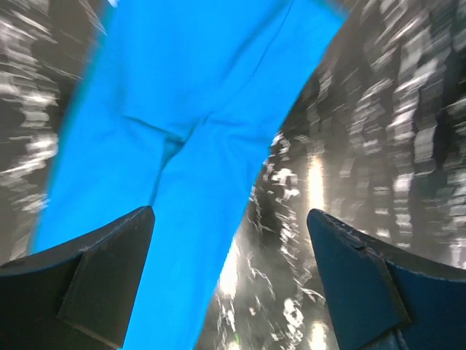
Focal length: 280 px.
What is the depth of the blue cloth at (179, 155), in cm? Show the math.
True size ≈ 21.8 cm
Edges: (72, 107), (250, 188)
Size in the image = √((250 - 72)² + (188 - 107)²) = 196 px
Depth = focal length × true size / size in the image = 280 × 21.8 / 196 = 31.1 cm
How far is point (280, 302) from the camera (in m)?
0.395
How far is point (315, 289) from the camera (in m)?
0.404
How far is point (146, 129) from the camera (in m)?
0.314
